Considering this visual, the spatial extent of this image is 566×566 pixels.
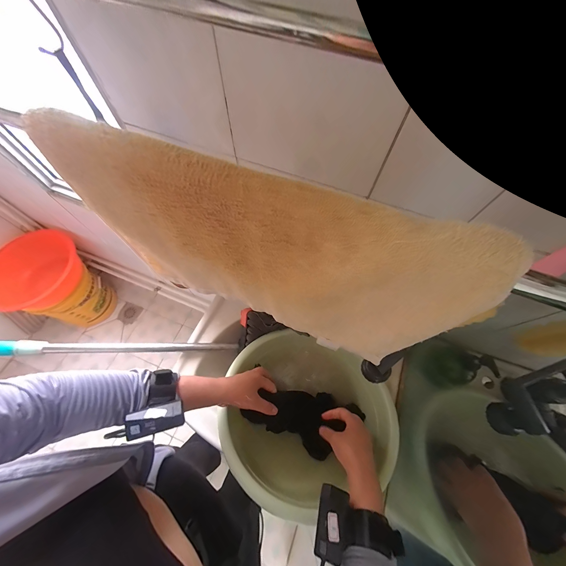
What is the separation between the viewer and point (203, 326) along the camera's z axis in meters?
0.623

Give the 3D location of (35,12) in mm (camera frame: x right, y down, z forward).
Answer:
(-246, -268, 242)

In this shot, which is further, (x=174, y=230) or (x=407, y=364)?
(x=407, y=364)

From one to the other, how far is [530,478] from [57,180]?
4.666ft

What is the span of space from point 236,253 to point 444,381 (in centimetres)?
55.6

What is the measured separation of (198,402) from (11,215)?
4.281 feet

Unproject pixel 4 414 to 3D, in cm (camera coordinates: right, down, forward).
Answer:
(-26.4, 12.5, 23.0)

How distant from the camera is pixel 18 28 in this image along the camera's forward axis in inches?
9.60

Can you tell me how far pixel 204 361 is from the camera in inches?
23.55

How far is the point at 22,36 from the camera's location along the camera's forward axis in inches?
10.04

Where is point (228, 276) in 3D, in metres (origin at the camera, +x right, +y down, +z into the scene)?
(-0.060, -0.007, 0.269)

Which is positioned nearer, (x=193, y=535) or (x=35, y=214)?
(x=193, y=535)

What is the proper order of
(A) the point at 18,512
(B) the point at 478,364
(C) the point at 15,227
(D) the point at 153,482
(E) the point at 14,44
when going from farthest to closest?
(C) the point at 15,227 → (B) the point at 478,364 → (D) the point at 153,482 → (E) the point at 14,44 → (A) the point at 18,512

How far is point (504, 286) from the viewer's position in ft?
0.425

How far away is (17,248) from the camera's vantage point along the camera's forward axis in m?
1.034

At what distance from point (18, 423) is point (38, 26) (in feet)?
1.349

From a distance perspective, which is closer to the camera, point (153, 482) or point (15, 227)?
point (153, 482)

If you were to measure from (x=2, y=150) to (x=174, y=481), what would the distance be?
922 millimetres

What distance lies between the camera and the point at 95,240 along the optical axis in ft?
3.975

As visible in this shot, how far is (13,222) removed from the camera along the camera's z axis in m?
1.055

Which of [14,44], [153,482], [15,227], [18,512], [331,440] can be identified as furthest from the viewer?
[15,227]

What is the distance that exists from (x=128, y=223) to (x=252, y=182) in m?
0.164

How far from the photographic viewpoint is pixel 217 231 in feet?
0.647
